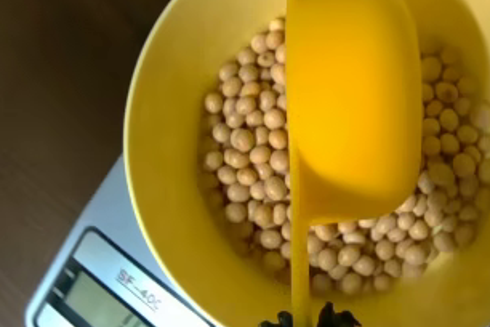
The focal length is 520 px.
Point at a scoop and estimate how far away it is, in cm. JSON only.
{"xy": [354, 58], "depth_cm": 11.5}
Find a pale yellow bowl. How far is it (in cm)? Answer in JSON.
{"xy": [479, 7], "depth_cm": 13.8}
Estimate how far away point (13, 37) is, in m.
0.247
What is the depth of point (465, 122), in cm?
16.5
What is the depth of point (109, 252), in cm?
21.0
